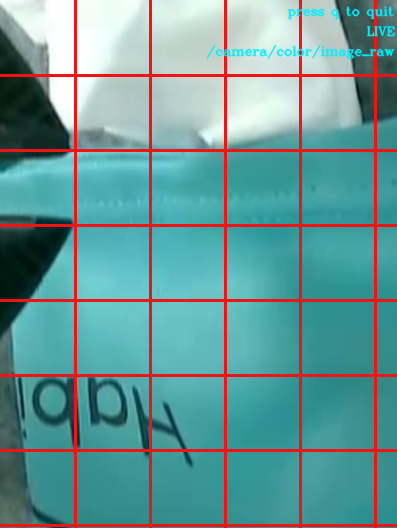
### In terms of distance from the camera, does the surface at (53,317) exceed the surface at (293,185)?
yep

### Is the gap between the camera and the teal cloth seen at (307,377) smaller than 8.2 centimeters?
nope

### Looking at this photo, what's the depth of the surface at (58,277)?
18.7 centimeters

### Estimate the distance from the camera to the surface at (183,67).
13.1 centimeters

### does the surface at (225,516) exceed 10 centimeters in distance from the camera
yep

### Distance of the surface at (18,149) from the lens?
11.8 centimeters

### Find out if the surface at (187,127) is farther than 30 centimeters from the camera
nope

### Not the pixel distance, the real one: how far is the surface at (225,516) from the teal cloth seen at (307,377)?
4.5 centimeters

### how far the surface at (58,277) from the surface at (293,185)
7.4 centimeters

